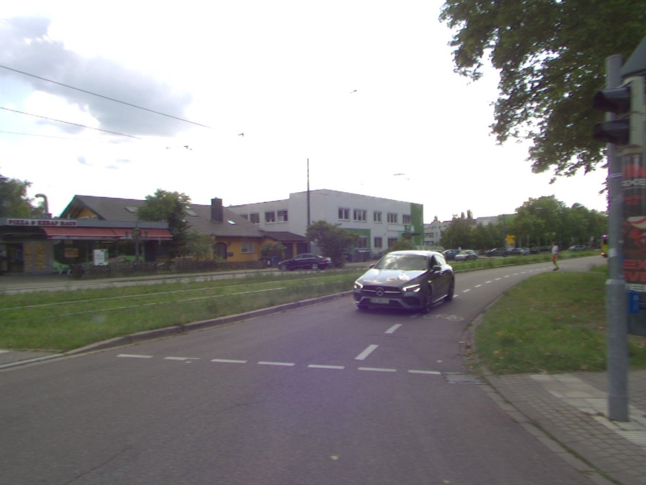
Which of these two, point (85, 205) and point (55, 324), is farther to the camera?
point (85, 205)

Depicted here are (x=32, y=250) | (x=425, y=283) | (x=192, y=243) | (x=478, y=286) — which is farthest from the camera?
(x=192, y=243)

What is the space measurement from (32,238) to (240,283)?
21851mm

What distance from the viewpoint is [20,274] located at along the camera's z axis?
31.7 meters

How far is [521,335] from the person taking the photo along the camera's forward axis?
720cm

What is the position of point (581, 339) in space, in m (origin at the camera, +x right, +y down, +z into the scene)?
(4.11, 1.48, 7.05)

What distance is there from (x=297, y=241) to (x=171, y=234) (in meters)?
18.7

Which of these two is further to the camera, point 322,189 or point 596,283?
point 322,189

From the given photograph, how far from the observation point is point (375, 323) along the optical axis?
948 cm

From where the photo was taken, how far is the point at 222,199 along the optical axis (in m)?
52.5

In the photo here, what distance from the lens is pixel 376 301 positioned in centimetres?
1055

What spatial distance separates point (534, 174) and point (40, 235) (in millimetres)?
33468

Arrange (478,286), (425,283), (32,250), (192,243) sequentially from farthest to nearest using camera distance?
1. (192,243)
2. (32,250)
3. (478,286)
4. (425,283)

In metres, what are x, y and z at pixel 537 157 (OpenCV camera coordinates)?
(9.64, -3.65, 20.13)

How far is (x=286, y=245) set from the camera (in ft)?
174

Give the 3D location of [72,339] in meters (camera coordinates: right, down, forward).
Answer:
(-4.01, 1.50, 7.10)

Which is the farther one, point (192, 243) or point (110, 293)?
point (192, 243)

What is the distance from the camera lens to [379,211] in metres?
69.2

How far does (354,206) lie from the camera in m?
63.9

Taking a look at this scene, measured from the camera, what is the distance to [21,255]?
3419 centimetres

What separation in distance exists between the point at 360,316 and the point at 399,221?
65151 millimetres

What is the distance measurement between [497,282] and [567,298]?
7.08 m

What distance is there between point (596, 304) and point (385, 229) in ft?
196
